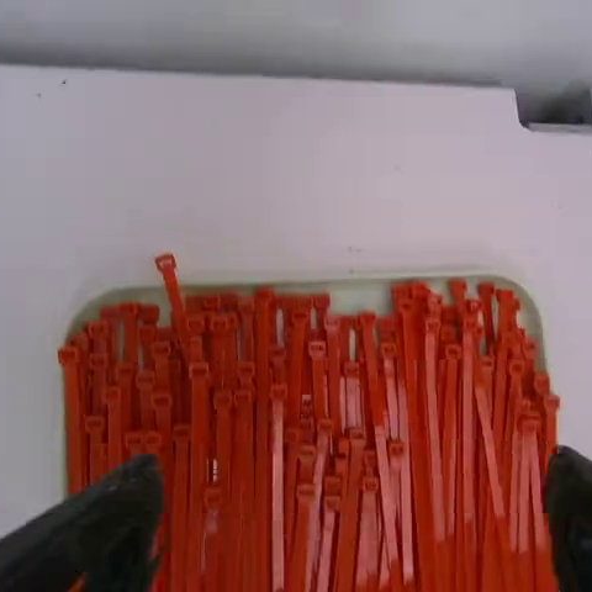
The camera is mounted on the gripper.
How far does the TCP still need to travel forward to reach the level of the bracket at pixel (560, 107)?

31.1 centimeters.

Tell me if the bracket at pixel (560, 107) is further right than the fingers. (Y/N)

Y.

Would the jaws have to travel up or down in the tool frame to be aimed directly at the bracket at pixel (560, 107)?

Up.

